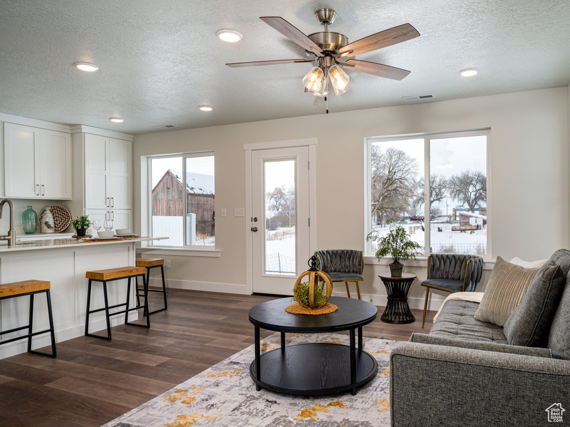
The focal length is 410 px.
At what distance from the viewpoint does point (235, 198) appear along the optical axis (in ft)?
19.6

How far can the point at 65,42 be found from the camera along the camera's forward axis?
9.92ft

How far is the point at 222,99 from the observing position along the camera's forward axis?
4.59 metres

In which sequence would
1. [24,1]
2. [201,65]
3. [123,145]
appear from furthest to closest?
[123,145]
[201,65]
[24,1]

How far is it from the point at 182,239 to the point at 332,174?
8.84ft

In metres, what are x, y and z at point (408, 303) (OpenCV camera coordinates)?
(1.49, 1.08, 4.89)

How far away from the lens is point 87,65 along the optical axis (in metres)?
3.48

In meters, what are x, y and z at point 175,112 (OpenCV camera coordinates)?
(-1.41, -1.29, 5.21)

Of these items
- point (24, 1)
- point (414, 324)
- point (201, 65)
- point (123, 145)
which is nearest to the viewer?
point (24, 1)

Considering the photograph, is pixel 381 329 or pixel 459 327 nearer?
pixel 459 327

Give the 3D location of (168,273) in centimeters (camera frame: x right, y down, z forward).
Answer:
(-185, 96, 648)

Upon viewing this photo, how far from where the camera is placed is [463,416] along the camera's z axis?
1435 mm

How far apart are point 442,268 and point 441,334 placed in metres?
2.27

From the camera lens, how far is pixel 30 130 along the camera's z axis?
5492 mm

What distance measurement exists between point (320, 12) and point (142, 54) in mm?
1542

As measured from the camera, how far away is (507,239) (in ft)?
14.6

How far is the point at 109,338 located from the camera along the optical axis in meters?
3.79

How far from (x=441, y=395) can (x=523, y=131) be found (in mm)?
3874

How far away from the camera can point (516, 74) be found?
3.79 m

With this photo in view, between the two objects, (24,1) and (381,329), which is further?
(381,329)

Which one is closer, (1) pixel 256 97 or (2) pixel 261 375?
(2) pixel 261 375

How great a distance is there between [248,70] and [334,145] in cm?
196

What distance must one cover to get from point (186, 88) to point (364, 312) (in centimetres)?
288
